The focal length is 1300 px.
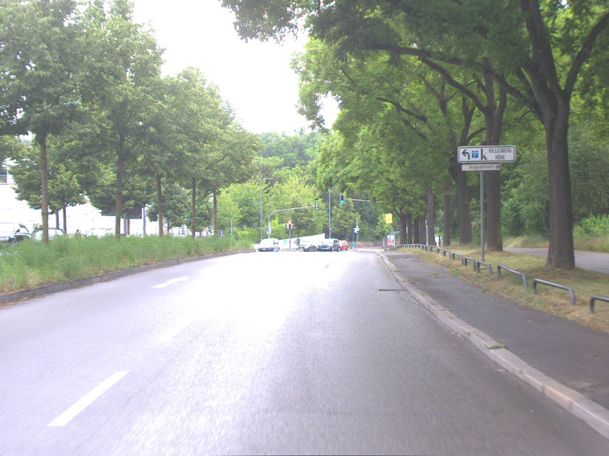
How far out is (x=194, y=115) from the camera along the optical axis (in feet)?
131

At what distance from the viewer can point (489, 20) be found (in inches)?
885

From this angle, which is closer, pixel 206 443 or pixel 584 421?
pixel 206 443

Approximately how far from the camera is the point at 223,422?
9.23 m

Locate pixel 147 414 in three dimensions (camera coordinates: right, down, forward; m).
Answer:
(-1.17, 1.38, 9.72)

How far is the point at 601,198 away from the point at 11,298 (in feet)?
119

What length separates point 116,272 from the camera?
29766 mm

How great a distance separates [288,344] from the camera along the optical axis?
14.9 m

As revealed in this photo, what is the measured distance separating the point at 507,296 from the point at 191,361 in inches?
386

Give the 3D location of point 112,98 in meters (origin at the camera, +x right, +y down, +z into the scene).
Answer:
(-4.57, -3.07, 31.14)

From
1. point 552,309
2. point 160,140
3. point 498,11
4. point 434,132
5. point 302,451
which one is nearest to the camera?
point 302,451

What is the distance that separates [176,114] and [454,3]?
1559cm

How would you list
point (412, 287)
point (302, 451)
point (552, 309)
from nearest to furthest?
point (302, 451) < point (552, 309) < point (412, 287)

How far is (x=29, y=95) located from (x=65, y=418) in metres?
20.3

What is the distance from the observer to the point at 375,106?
4552 cm

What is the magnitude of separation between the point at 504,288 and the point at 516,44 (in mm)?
4369

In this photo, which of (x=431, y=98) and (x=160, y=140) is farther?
(x=431, y=98)

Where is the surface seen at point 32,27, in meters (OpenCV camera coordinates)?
(-5.95, -4.37, 28.53)

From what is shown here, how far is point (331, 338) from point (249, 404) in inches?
210

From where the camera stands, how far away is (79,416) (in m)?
9.57

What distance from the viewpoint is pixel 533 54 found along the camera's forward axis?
22.7 meters

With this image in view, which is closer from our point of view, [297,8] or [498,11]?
[498,11]

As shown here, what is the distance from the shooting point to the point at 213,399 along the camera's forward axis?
10481mm
